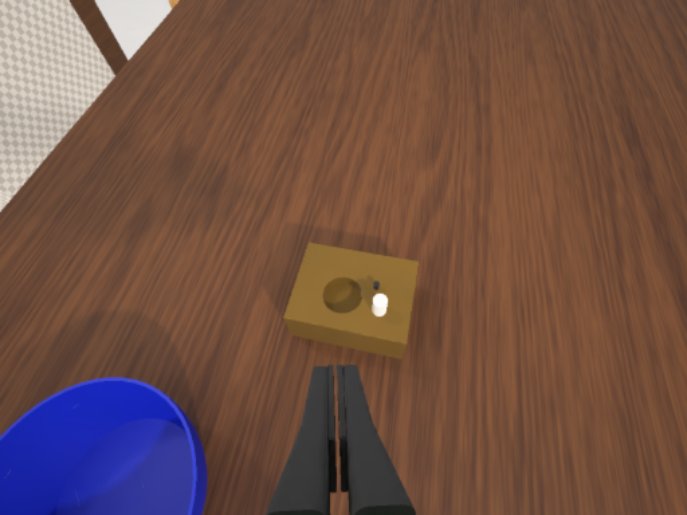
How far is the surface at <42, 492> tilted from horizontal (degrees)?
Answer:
70
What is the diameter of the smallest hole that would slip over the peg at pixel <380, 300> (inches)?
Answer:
0.4
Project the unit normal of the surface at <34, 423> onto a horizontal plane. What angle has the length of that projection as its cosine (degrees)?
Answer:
8
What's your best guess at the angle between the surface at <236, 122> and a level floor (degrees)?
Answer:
0
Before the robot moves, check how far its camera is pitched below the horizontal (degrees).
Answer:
59
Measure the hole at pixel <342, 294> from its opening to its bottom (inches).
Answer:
0.4
